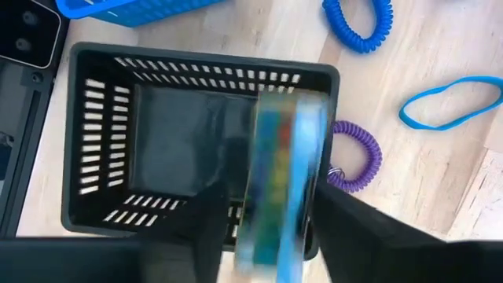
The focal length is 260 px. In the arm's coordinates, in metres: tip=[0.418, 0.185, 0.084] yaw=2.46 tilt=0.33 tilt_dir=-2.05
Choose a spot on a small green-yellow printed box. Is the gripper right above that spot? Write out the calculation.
Small green-yellow printed box: pixel (279, 177)
Going straight down, the gripper lands at: (274, 185)
Error right in the picture ~ 0.001 m
Error up in the picture ~ 0.007 m
Picture right, in the arm's axes = (cos(yaw), sin(yaw)) = (cos(2.46), sin(2.46)) = (-0.777, 0.630)
Picture up, in the arm's axes = (-sin(yaw), cos(yaw)) = (-0.630, -0.777)
Move = error right * picture right + error up * picture up = 0.001 * (-0.777, 0.630) + 0.007 * (-0.630, -0.777) = (-0.005, -0.005) m
Goal = tip + move = (0.418, 0.185) + (-0.005, -0.005) = (0.413, 0.180) m
Length of the move = sqrt((-0.005)**2 + (-0.005)**2) = 0.007 m
Lined up (within 0.02 m)? 0.007 < 0.02, so yes
